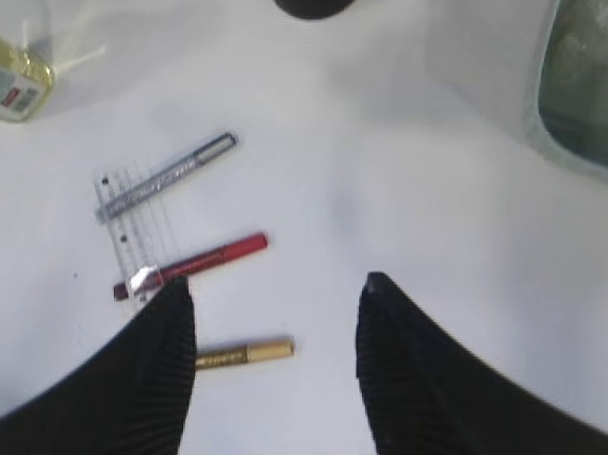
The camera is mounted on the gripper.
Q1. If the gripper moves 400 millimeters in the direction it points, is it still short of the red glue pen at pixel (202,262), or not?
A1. No

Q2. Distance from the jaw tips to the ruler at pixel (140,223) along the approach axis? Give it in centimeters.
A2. 26.9 centimeters.

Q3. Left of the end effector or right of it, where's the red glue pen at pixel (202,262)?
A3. Looks like left.

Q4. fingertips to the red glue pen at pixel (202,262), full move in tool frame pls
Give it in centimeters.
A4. In the tool frame, the offset from the fingertips to the red glue pen at pixel (202,262) is 4.9 centimeters to the left, 14.5 centimeters down and 23.3 centimeters forward.

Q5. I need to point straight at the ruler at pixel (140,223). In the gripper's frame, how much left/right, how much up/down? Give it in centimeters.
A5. To center the ruler at pixel (140,223) on the tool axis, the gripper moves 10.2 centimeters to the left and 13.2 centimeters down.

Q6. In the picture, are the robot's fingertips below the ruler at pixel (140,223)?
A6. Yes.

